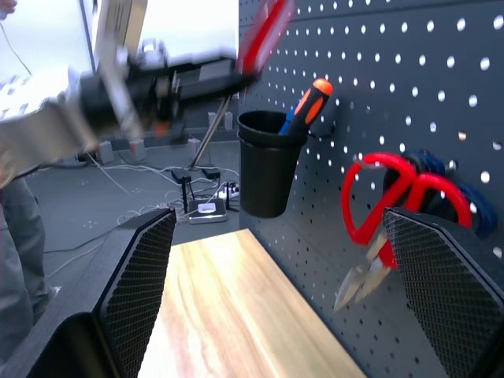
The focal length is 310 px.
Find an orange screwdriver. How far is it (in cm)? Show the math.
Pixel: (312, 98)
Edge pixels: (293, 134), (326, 80)
Apparent span = √((326 − 293)² + (134 − 80)²) = 63 px
Actual span ≈ 6.5 cm
Distance = focal length × actual span / apparent span = 310 × 6.5 / 63 = 32.0 cm
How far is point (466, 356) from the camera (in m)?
0.07
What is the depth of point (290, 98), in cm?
42.5
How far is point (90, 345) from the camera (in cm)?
5.9
